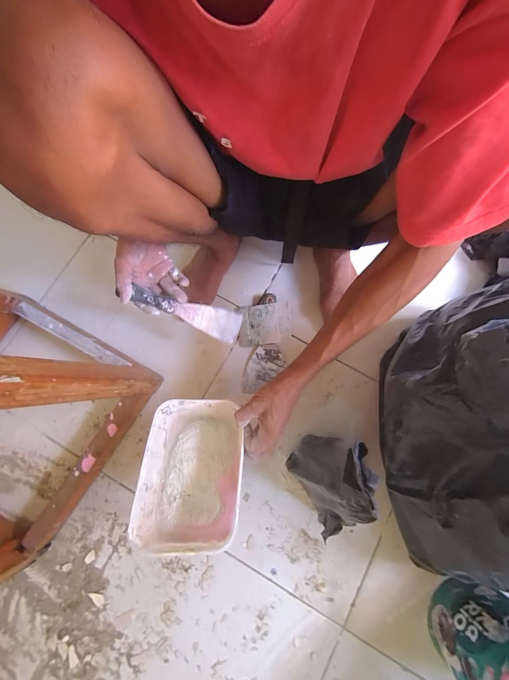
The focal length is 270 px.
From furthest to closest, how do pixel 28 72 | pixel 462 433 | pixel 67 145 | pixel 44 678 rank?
pixel 44 678
pixel 462 433
pixel 67 145
pixel 28 72

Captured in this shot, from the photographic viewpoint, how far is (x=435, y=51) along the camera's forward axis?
0.520 feet

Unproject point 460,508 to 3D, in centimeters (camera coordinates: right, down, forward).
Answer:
(24.9, 20.3, 32.6)

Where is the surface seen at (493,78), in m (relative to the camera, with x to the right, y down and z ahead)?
(0.135, -0.148, 0.154)

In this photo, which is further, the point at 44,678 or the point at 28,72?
the point at 44,678

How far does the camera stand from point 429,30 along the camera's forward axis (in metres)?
0.15

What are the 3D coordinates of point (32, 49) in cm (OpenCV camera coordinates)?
(-10.2, -13.3, 12.4)

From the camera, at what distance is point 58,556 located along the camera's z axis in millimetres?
481

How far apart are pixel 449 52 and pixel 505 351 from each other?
0.756 feet

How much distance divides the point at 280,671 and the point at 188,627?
0.544 ft

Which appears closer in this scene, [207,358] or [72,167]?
[72,167]

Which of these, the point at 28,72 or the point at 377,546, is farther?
the point at 377,546

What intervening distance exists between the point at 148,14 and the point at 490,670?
75.2 centimetres

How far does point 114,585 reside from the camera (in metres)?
0.47

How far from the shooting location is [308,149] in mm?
256

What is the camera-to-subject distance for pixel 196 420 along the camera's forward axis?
47.7 centimetres

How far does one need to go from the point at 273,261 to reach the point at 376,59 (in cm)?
42.3

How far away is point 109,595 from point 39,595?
12.1 cm

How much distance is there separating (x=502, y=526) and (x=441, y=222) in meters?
0.32

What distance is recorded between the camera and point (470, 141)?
0.19m

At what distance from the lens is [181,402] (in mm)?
426

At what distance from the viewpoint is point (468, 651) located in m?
0.38

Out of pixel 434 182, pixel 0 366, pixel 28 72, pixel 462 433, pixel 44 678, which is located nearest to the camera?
pixel 28 72
